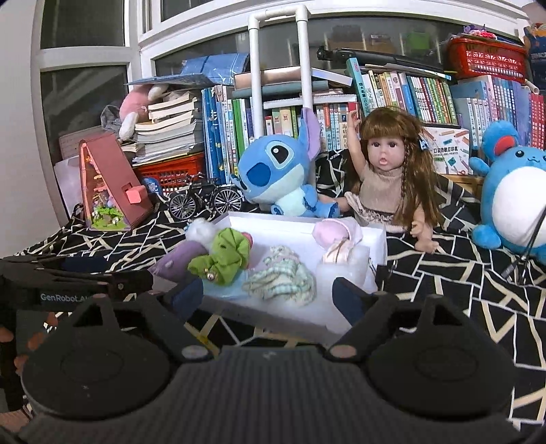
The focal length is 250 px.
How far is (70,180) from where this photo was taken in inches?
22.47

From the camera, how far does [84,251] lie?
0.444m

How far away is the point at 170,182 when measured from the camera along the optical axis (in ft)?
2.016

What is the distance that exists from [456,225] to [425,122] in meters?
0.221

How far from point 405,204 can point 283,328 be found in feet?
0.957

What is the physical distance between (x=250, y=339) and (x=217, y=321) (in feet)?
0.162

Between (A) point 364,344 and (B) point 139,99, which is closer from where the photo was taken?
(A) point 364,344

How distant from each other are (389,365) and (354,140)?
407 mm

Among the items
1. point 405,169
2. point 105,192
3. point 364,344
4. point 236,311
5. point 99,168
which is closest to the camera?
point 364,344

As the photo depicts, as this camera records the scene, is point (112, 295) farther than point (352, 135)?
No

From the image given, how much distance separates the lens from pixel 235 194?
1.825 ft

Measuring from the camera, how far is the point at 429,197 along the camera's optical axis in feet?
1.139

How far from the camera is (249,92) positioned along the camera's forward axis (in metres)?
0.509

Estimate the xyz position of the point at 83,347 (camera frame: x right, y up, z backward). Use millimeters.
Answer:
(-49, -34, -47)

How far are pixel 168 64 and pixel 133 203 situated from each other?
21.88 inches

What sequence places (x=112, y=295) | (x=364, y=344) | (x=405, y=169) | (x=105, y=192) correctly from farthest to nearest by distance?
1. (x=105, y=192)
2. (x=405, y=169)
3. (x=112, y=295)
4. (x=364, y=344)

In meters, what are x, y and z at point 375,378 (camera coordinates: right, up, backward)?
(0.023, -0.035, -0.044)

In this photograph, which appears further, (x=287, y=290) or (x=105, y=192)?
(x=105, y=192)

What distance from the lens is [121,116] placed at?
591 mm

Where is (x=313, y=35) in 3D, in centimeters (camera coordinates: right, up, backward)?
(13.4, 56.5, -63.5)

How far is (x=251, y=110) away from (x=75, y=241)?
0.537m

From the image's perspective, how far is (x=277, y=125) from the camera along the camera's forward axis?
1.764ft

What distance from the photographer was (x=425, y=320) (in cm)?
6.6
